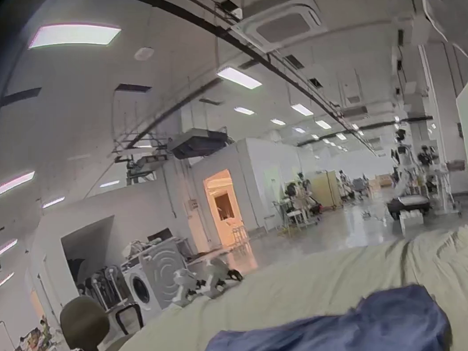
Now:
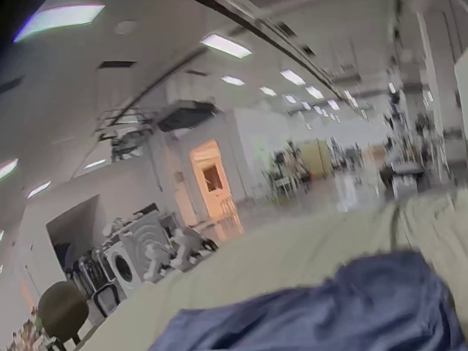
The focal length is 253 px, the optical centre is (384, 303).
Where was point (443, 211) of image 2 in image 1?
[444, 249]
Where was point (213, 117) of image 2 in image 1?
[226, 146]
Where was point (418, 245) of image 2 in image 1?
[423, 281]
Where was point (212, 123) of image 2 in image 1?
[225, 153]
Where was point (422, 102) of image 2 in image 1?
[426, 132]
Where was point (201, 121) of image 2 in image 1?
[214, 150]
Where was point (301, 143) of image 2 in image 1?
[310, 174]
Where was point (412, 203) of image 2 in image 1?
[418, 241]
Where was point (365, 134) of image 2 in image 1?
[372, 165]
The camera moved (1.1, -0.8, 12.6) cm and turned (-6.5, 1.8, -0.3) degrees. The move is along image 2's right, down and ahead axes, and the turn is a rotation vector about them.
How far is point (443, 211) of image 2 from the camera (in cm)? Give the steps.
In image 1: (444, 249)
Lens distortion: small
With the camera's turn undone = (444, 249) rotated by (6.5, -1.8, 0.3) degrees = (438, 219)
Disparity in y = 219 - 211 = 8 px, too small to triangulate
Depth ≈ 75.2 cm
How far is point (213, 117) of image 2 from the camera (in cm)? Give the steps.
In image 1: (226, 146)
Lens distortion: too large to triangulate
Depth ≈ 471.8 cm
